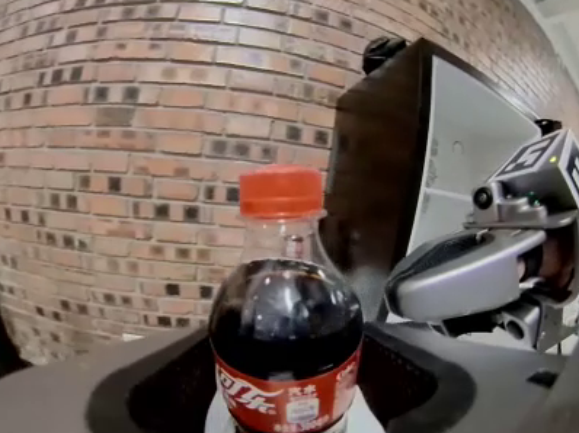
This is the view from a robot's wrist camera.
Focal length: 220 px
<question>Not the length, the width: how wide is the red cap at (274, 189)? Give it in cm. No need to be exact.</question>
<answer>2 cm</answer>
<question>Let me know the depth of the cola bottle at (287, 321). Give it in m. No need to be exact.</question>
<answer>0.08 m</answer>
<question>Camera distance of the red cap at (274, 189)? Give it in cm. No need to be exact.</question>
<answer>8 cm</answer>
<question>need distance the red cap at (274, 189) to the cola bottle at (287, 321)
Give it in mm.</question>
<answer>50 mm</answer>
